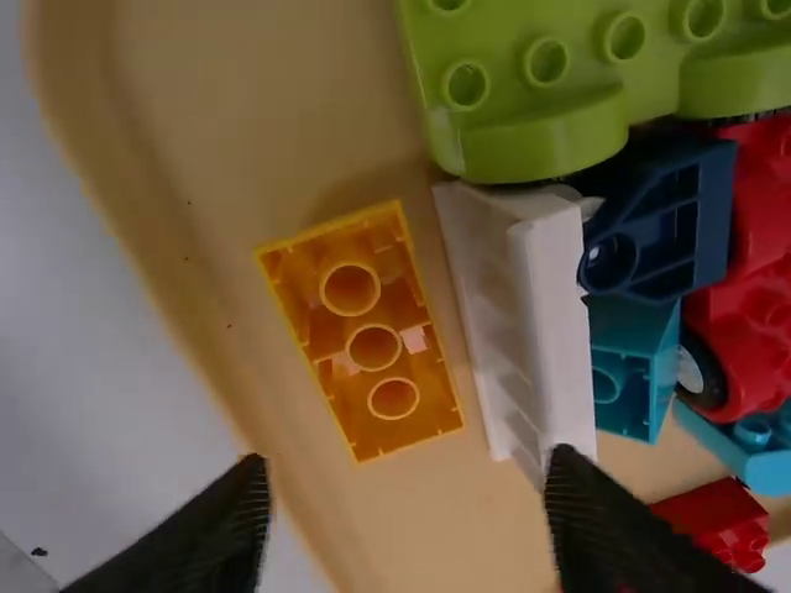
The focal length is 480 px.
Suppose the orange-yellow brick at (373, 350) leans over sideways onto the green brick at (532, 87). Which side of the orange-yellow brick at (373, 350) should be propped, right or left, camera's view?

right

To get the green brick at (532, 87) more centred, should the arm rotate the camera a bit right?

yes

Rejecting the object shown higher in the frame, which of the green brick at (532, 87) or the orange-yellow brick at (373, 350) would be chosen?

the orange-yellow brick

